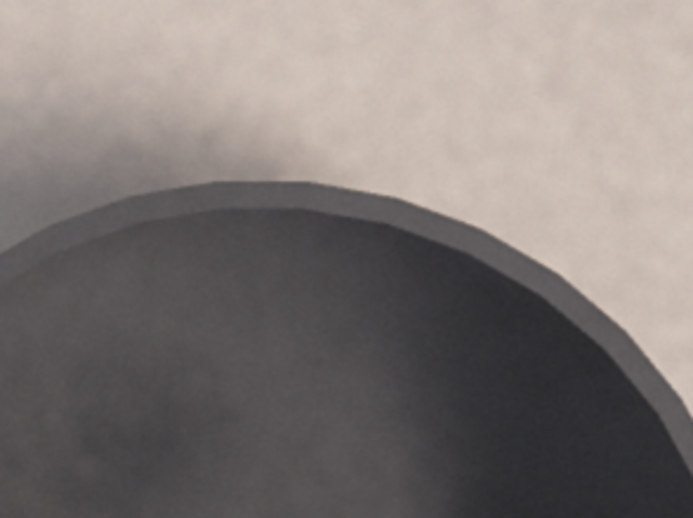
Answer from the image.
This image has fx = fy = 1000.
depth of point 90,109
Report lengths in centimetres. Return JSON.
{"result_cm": 13.9}
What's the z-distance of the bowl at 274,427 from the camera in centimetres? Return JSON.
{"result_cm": 14.2}
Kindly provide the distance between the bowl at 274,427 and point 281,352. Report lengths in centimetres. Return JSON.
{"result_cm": 1.1}
